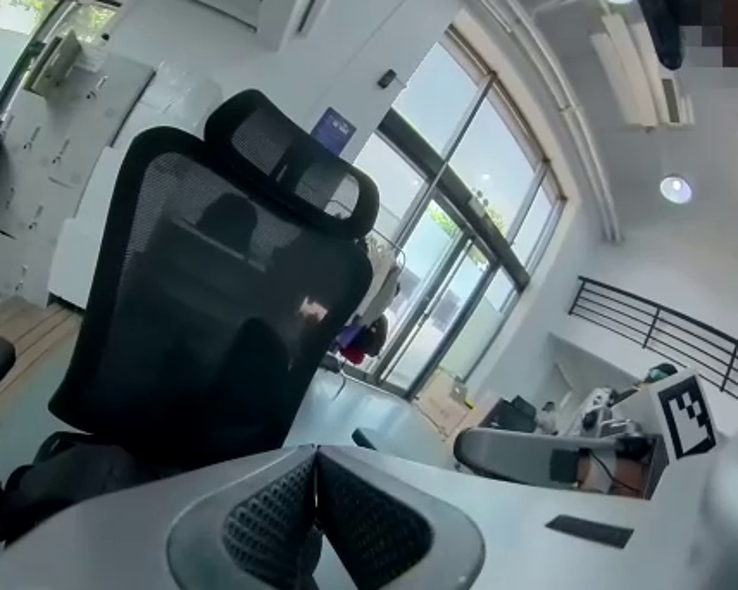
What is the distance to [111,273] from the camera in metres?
0.283

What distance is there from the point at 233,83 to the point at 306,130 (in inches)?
26.82

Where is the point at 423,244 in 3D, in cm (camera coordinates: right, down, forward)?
(65.0, -60.6, 315.3)

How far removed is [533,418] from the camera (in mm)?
2762

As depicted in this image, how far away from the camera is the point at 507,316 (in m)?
4.276

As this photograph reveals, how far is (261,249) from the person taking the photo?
0.450 m

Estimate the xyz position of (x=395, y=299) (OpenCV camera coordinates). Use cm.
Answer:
(32.1, 4.9, 316.6)

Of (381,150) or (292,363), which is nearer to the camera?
(292,363)

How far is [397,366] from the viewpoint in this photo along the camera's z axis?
348.4cm

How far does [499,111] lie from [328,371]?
4.154 m

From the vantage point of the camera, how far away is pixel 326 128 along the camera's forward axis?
78.50 inches

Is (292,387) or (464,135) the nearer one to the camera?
(292,387)

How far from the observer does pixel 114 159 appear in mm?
989

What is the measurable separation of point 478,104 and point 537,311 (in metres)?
3.230

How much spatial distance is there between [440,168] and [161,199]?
3.121m

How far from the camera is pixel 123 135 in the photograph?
1035 mm

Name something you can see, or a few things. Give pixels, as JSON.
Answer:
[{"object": "bag", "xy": [59, 477]}]

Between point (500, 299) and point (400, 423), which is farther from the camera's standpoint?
point (500, 299)
